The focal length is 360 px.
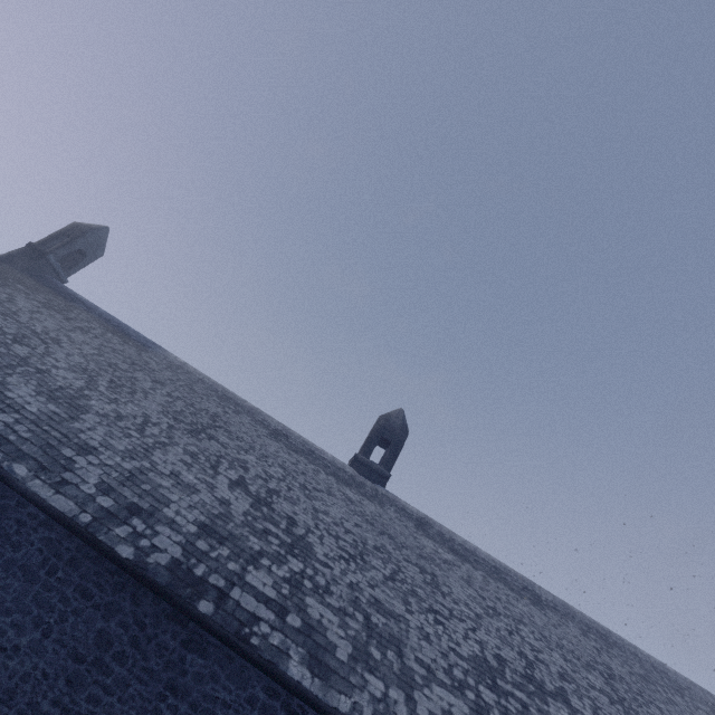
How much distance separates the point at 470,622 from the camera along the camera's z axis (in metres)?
10.9

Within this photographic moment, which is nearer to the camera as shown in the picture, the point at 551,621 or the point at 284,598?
the point at 284,598

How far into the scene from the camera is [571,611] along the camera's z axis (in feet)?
47.0

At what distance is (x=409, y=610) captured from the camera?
32.9ft

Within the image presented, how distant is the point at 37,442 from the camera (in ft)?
28.4

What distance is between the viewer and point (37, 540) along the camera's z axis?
23.7ft

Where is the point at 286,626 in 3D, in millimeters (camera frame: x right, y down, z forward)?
(-1522, 5766, 7672)

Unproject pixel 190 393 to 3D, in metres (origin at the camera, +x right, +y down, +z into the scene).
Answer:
(-6.84, 1.49, 14.64)

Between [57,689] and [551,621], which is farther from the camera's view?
[551,621]

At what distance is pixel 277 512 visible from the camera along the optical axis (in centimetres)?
1085

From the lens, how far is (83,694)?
626 centimetres

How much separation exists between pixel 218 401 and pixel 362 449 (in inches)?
264

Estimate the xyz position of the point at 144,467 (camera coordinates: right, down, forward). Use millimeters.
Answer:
(-5753, 2975, 9664)

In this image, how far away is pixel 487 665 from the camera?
9.60 meters

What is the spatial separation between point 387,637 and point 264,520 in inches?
170

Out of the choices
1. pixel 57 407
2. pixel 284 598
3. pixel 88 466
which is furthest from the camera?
pixel 57 407

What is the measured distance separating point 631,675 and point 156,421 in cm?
1860

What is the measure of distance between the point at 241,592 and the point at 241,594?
52 mm

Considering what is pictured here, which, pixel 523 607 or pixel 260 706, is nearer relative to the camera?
pixel 260 706

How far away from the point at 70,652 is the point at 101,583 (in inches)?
42.2

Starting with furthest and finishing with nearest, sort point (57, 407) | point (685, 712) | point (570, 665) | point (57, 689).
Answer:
point (685, 712)
point (570, 665)
point (57, 407)
point (57, 689)

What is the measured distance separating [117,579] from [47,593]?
1180mm

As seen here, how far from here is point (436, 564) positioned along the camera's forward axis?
12.8 metres
